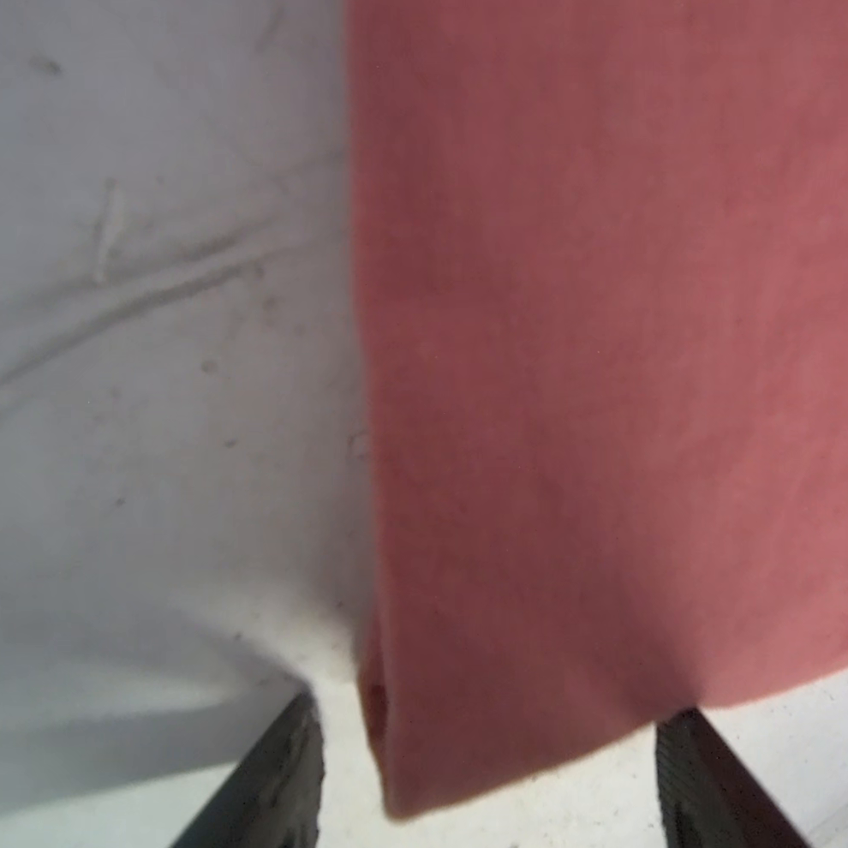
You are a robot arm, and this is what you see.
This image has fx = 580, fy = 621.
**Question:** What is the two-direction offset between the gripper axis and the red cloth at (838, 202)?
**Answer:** 1.6 inches to the right; 3.0 inches up

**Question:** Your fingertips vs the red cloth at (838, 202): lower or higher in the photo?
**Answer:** lower

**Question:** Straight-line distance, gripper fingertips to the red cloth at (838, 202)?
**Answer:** roughly 3.4 inches

